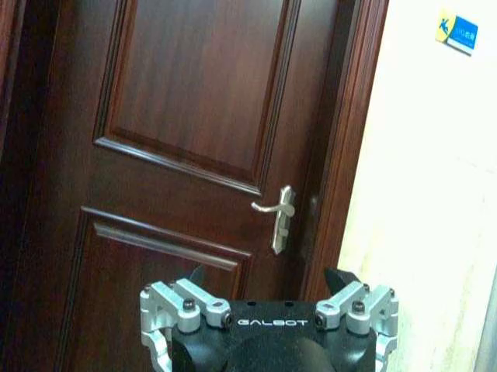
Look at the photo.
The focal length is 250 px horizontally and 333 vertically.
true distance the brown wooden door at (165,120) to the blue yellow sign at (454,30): 79.3 cm
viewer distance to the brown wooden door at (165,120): 65.1 cm
